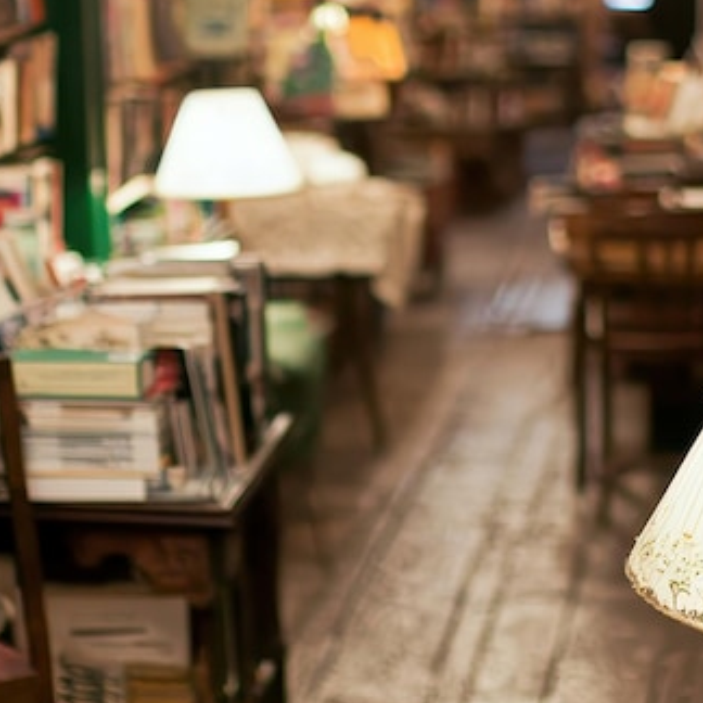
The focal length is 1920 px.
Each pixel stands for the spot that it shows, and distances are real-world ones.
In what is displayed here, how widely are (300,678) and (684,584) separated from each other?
2.93 m

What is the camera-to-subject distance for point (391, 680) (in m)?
4.77

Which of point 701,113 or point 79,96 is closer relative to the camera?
point 79,96

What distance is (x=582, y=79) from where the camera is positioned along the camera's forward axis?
536 inches

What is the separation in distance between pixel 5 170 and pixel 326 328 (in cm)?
177

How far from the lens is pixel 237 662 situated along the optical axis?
3.58m

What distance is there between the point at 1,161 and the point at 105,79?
1.80ft

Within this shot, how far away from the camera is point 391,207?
682 centimetres

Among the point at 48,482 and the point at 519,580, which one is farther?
the point at 519,580

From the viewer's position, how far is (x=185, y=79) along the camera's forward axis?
6957mm

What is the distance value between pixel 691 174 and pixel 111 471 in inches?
158

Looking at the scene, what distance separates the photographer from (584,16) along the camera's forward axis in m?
13.5

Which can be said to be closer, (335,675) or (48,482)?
(48,482)

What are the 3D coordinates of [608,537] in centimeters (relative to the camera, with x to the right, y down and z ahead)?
(78, 56, 581)

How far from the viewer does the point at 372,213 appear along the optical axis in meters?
6.71

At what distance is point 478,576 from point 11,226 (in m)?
1.73

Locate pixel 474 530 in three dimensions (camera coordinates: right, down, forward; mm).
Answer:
(376, 548, 5898)

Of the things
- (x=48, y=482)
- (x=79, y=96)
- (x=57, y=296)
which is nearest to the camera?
(x=48, y=482)

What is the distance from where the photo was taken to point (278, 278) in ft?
22.2

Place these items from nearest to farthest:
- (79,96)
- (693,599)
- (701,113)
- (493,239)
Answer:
1. (693,599)
2. (79,96)
3. (701,113)
4. (493,239)

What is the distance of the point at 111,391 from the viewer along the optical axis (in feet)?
11.5

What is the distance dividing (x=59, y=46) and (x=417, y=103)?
6.11m

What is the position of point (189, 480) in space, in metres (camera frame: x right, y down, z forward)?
(-0.30, 0.24, 3.58)
